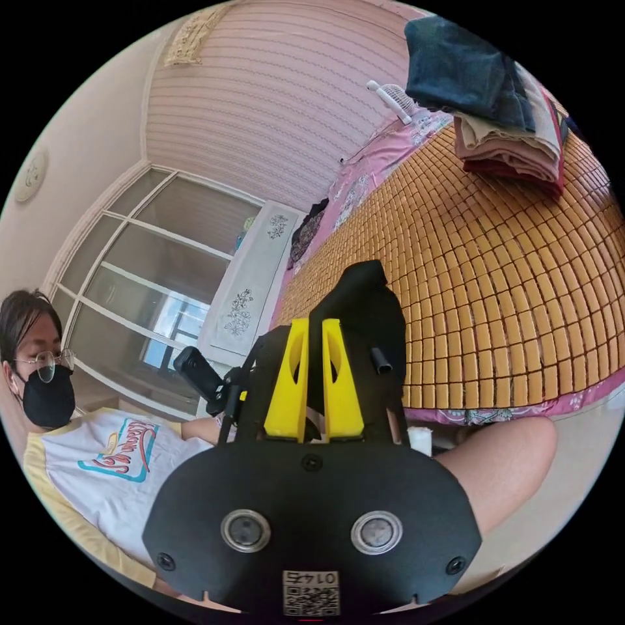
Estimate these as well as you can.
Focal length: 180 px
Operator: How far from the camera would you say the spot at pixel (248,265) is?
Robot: 1.922 meters
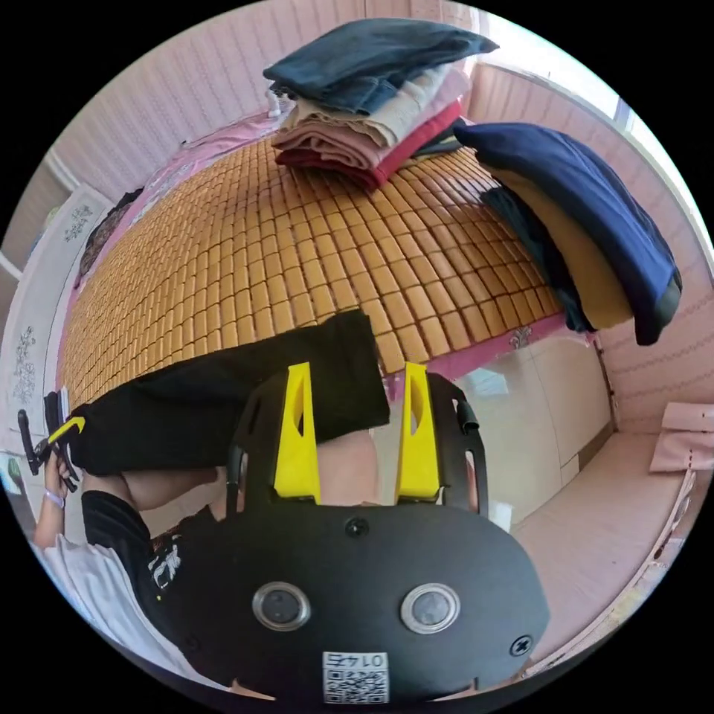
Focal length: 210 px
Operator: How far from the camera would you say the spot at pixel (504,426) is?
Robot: 0.805 meters
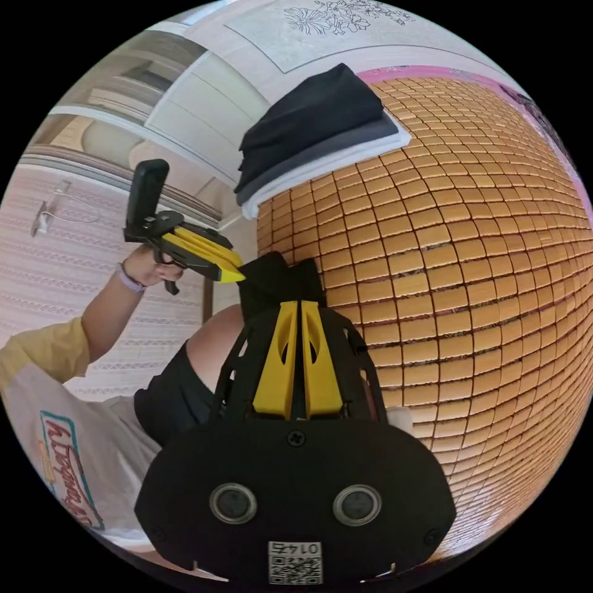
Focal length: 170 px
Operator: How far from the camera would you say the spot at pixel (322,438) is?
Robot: 0.044 meters
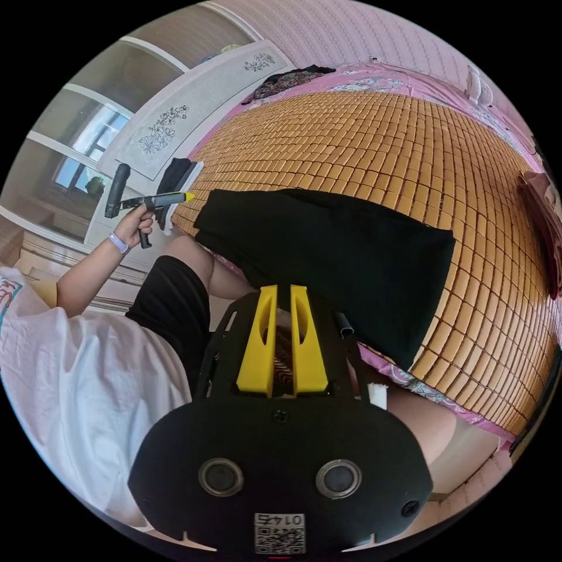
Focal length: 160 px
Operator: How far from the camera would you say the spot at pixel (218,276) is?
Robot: 0.620 meters
